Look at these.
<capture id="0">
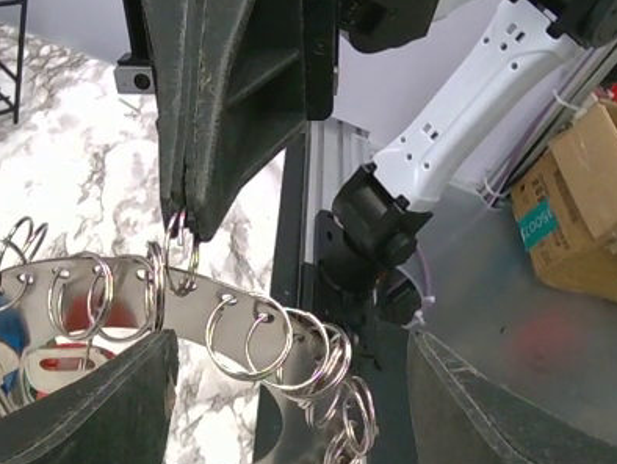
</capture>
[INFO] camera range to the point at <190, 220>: 15 cm
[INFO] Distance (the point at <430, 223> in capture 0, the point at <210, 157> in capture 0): 71 cm
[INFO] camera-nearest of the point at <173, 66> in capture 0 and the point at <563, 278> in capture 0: the point at <173, 66> in capture 0
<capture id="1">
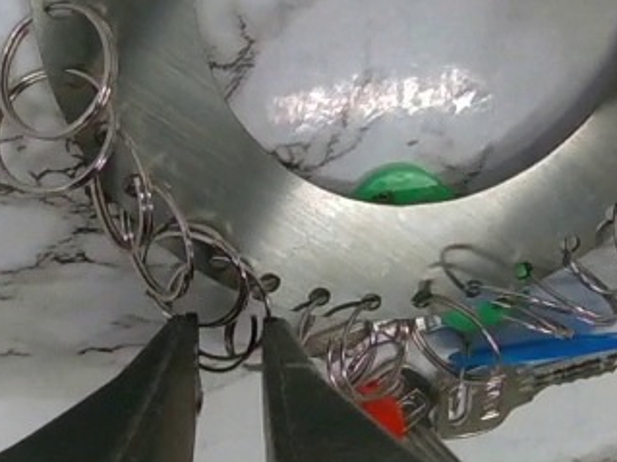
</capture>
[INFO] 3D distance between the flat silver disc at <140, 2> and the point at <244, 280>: 6 cm
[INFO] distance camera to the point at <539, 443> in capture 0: 8 cm
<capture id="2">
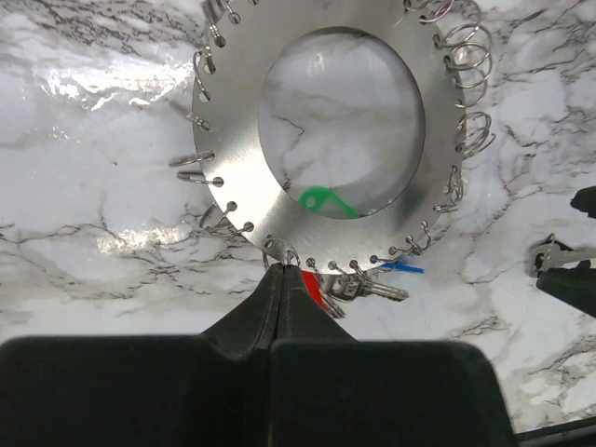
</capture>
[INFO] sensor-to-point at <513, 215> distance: 23 cm
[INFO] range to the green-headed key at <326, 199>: 20 cm
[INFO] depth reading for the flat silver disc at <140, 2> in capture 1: 13 cm
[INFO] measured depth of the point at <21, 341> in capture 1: 15 cm
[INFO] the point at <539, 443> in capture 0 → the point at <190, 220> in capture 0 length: 10 cm
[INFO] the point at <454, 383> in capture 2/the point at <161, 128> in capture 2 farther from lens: the point at <161, 128> in capture 2
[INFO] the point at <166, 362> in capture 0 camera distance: 14 cm
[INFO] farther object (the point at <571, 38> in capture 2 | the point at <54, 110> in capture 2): the point at <571, 38> in capture 2
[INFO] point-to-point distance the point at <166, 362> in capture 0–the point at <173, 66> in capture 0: 8 cm
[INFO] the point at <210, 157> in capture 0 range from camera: 15 cm
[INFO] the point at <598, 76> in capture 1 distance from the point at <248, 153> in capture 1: 7 cm
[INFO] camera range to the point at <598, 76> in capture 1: 16 cm
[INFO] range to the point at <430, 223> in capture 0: 84 cm
